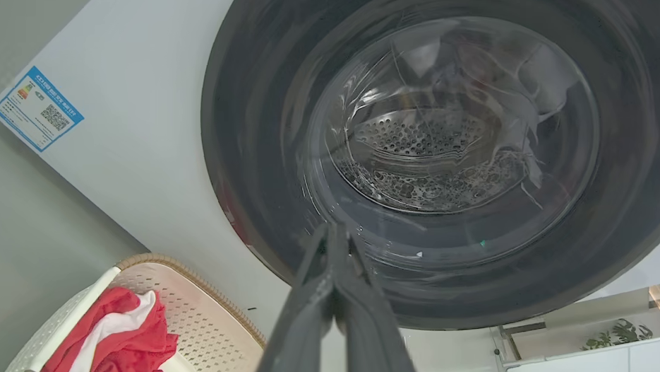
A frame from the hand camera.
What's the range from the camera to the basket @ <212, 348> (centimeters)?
Depth: 50.7 cm.

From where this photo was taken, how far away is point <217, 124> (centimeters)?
Maybe 36.6 cm.

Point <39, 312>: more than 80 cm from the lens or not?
no

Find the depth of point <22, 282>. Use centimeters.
It's roughly 39.7 cm from the lens.

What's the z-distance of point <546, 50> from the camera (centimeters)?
29.4 cm or so.

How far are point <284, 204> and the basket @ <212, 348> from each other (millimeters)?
Straight line: 276 mm.

